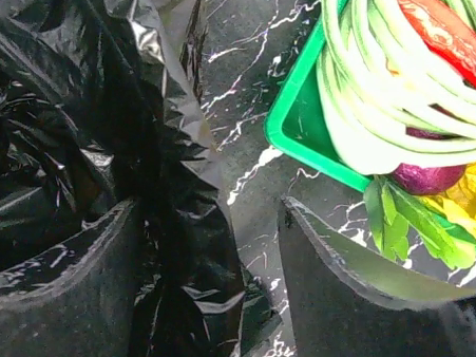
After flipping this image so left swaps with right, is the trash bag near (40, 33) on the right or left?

Right.

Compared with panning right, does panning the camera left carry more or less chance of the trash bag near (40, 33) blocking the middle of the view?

More.

